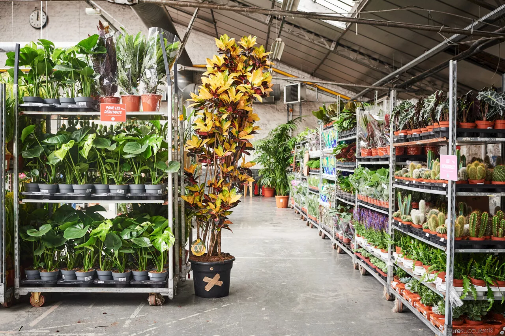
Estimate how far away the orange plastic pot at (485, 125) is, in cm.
268.0
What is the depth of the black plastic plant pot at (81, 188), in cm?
343.4
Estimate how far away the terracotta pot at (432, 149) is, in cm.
378.5
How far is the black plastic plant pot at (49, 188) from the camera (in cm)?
344.3
